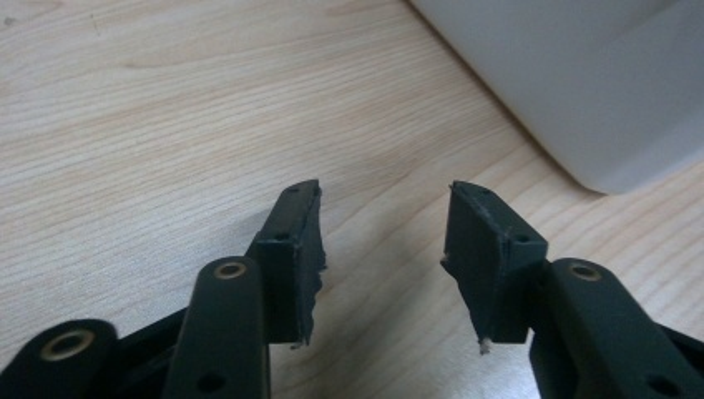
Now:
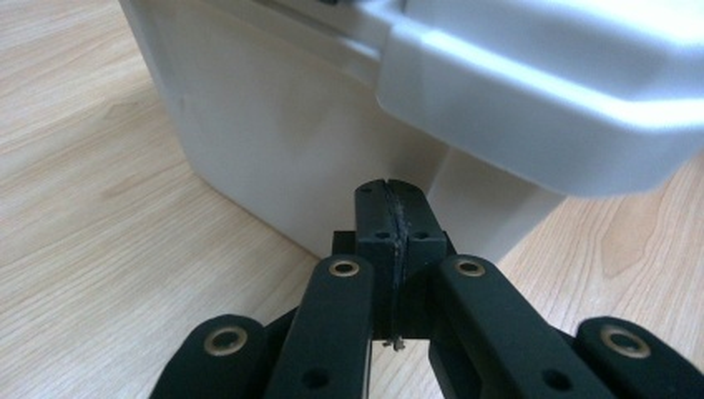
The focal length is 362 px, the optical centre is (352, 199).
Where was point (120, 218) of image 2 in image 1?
[344, 37]
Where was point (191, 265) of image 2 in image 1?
[420, 101]
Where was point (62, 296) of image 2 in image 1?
[287, 94]
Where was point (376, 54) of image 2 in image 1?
out of view
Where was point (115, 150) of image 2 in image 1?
out of view
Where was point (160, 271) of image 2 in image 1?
[386, 98]
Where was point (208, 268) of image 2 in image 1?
[438, 109]
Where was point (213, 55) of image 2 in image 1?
out of view
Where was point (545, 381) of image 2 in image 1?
on the gripper
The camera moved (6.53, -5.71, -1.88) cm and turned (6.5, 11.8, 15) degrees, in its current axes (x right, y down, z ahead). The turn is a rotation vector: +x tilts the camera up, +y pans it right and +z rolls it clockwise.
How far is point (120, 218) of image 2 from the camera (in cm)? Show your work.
Same point in image 1: (344, 37)
Lens distortion: small
Without the rotation = (344, 37) rotated by (-6.5, -11.8, -15) degrees = (234, 96)
Disparity in y = 96 − 218 = -122 px
Pixels from centre = 96 − 199 = -103 px
Depth = (focal length × move down − pixels from centre × move ahead) ÷ disparity = (362 × (-5.71) − (-103) × (-1.88)) ÷ (-122) = (-2067.02 − 193.64) ÷ (-122) = -2260.66 ÷ (-122) = 18.5 cm
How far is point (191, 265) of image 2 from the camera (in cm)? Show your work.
Same point in image 1: (420, 101)
Lens distortion: small
Without the rotation = (420, 101) rotated by (-6.5, -11.8, -15) degrees = (323, 140)
Disparity in x = 323 − 191 = 132 px
Pixels from centre = 323 − 352 = -29 px
Depth = (focal length × move right − pixels from centre × move ahead) ÷ disparity = (362 × 6.53 − (-29) × (-1.88)) ÷ 132 = (2363.86 − 54.52) ÷ 132 = 2309.34 ÷ 132 = 17.5 cm
